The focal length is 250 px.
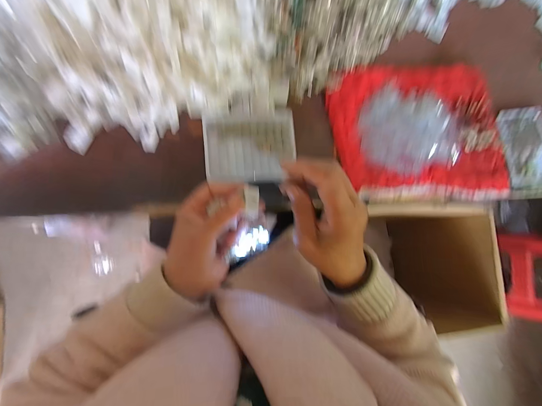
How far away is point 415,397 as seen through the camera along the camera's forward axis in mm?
188

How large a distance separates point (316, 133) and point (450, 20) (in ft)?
1.20

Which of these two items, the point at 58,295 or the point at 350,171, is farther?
the point at 58,295

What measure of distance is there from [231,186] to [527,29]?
0.69 meters

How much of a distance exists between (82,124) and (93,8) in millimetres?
136

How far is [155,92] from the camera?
0.32 m

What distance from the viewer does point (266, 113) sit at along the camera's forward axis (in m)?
0.36

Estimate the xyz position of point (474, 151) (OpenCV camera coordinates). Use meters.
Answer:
(0.350, -0.089, 0.426)

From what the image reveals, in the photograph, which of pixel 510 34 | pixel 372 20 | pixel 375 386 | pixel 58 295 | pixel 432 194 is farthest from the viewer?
pixel 58 295

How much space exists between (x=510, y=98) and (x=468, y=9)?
0.19m

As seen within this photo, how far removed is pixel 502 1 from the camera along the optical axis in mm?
497

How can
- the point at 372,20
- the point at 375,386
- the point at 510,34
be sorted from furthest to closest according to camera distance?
1. the point at 510,34
2. the point at 372,20
3. the point at 375,386

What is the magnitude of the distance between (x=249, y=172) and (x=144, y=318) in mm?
214

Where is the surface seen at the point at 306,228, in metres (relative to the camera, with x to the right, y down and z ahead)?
(0.034, 0.024, 0.234)

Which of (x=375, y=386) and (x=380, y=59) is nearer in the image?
(x=375, y=386)

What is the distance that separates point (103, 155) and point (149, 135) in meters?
0.07

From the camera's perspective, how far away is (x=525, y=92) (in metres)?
0.47

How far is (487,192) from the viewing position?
425 millimetres

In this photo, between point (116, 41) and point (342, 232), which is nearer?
point (342, 232)

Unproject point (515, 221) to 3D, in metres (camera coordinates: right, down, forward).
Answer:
(1.288, 0.096, 1.309)

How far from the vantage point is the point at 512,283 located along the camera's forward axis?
3.842ft

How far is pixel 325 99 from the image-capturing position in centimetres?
40.2

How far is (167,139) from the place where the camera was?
1.177 ft
